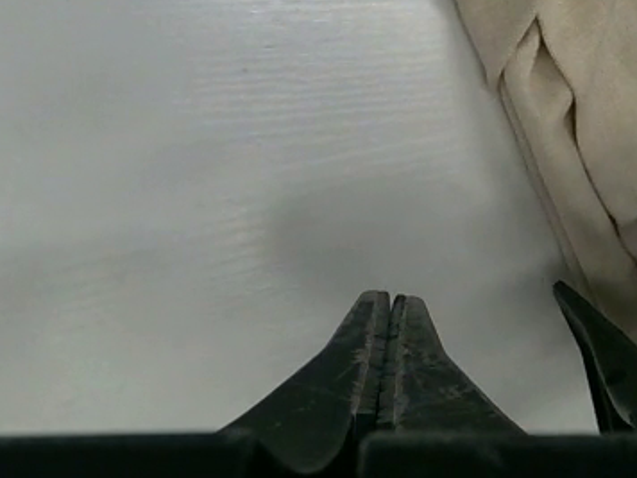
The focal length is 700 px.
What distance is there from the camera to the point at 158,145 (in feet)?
0.732

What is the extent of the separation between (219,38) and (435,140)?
87 mm

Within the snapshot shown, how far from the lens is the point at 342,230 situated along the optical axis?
0.254m

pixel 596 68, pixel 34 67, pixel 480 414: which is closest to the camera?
pixel 480 414

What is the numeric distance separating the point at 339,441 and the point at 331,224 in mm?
181

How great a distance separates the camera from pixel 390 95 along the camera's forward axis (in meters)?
0.247

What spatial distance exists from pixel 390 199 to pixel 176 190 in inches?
3.03

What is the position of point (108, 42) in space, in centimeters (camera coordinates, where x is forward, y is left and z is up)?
(21.0, 6.0, 5.7)

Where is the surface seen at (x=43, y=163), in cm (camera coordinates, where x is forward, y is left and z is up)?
(21.3, 7.8, 2.2)

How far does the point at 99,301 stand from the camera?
230 mm

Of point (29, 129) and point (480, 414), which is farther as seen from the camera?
point (29, 129)

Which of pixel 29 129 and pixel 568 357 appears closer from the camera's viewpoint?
pixel 29 129

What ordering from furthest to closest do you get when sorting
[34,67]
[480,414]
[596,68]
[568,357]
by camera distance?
[568,357] → [596,68] → [34,67] → [480,414]

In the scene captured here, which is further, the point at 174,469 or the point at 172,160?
the point at 172,160

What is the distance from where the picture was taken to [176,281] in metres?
0.237

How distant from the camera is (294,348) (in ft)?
0.853

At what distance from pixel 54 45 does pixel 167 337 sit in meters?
0.096

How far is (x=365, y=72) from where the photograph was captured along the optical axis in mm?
241

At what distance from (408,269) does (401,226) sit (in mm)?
18

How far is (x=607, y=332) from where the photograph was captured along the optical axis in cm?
24.6

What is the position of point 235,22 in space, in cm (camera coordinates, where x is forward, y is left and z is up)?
(22.1, 2.5, 6.7)

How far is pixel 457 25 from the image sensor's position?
24.9cm

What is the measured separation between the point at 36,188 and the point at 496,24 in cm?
15.8
